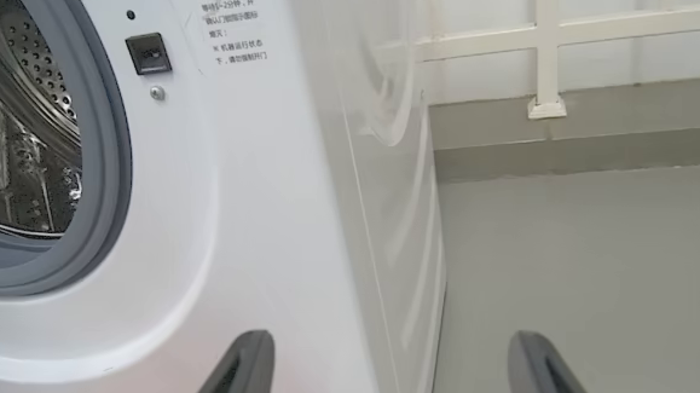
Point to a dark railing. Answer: not in frame
The surface at x=426, y=315 — depth? Answer: 645 mm
What's the distance to the surface at x=482, y=41 from the camera position? Answer: 1140 mm
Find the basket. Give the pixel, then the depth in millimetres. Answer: no basket in this image
